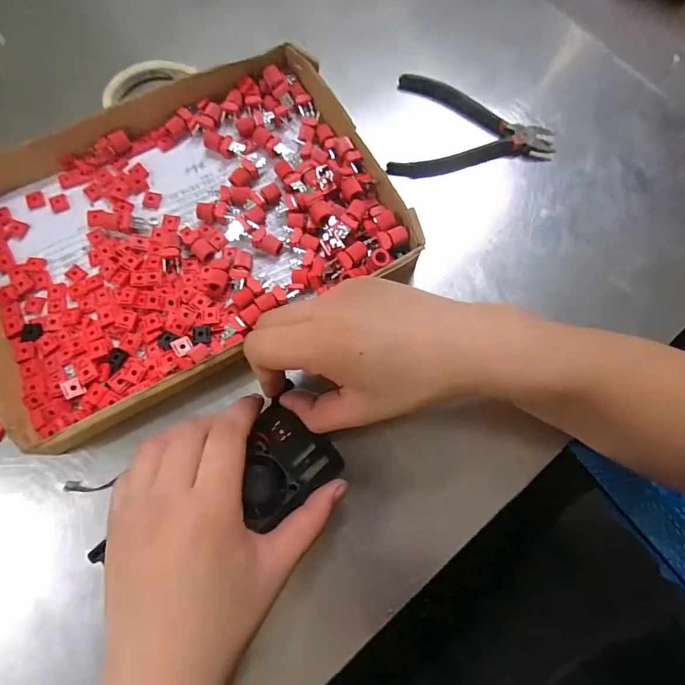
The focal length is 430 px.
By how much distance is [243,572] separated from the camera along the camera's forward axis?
0.710ft

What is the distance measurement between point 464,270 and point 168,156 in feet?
0.891

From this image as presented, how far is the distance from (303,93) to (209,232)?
15.3cm

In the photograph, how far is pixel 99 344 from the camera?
1.028 feet

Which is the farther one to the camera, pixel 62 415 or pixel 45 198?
pixel 45 198

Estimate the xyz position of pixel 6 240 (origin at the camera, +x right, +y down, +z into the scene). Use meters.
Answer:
(-0.268, -0.081, 0.340)

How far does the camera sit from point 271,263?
1.144ft

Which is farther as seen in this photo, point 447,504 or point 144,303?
point 447,504

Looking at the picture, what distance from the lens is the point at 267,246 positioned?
0.339 m

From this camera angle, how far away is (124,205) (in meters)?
0.353

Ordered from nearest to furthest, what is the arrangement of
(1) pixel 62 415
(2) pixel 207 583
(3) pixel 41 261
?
(2) pixel 207 583 → (1) pixel 62 415 → (3) pixel 41 261

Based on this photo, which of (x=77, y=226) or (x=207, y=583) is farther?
(x=77, y=226)

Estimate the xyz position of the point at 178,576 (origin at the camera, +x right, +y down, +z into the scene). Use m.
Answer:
(-0.079, 0.113, 0.204)

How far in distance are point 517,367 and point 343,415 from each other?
101mm

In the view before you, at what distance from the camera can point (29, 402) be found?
0.299 meters

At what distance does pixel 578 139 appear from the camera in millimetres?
395

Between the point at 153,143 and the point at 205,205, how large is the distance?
0.082 meters

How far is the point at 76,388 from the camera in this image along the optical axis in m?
0.304

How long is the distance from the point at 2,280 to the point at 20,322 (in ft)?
0.143

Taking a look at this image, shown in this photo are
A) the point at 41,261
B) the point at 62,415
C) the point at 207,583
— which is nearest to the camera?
the point at 207,583

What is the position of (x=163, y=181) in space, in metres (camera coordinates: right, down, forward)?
(-0.152, -0.137, 0.362)

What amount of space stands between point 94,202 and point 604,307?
1.401 feet

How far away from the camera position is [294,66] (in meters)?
0.374
